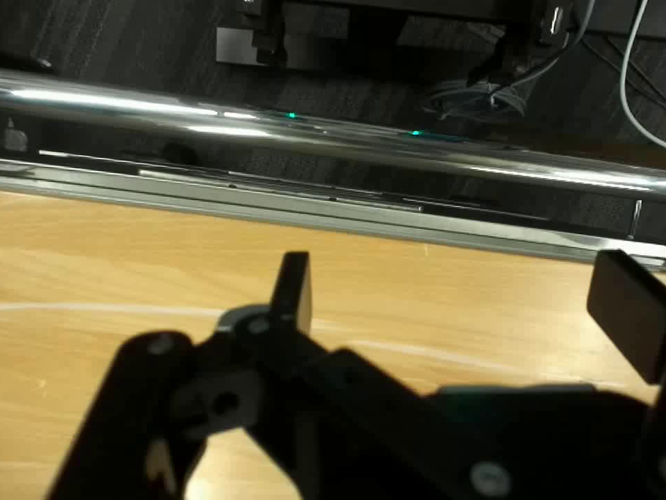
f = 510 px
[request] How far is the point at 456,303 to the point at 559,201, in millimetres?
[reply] 920
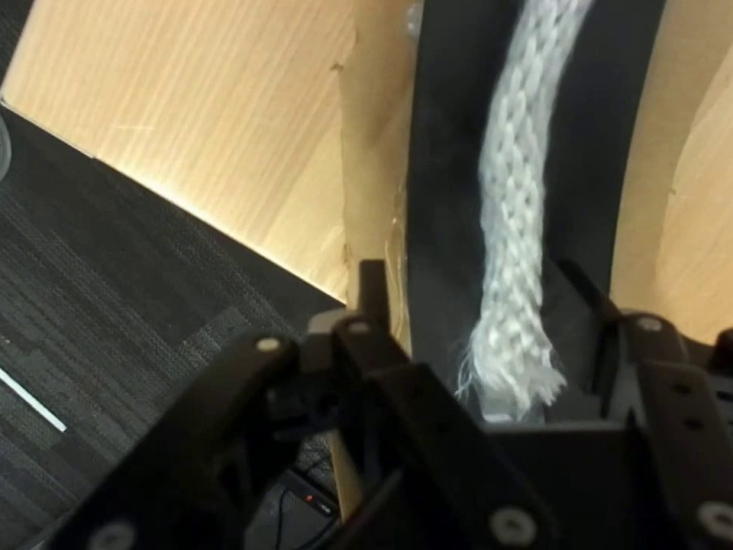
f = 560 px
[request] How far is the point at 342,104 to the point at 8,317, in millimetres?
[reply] 1412
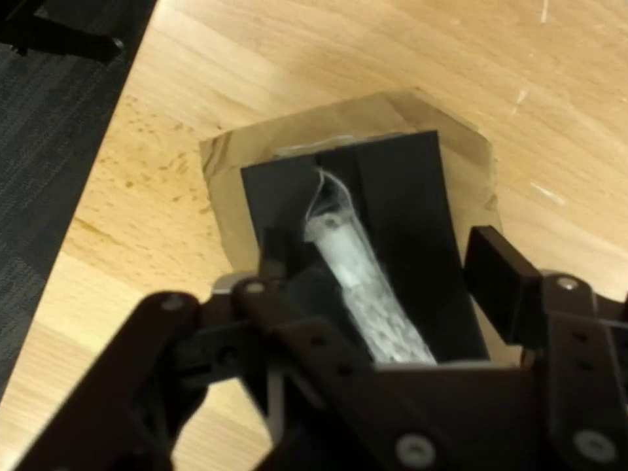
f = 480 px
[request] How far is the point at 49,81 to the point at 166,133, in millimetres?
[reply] 1058
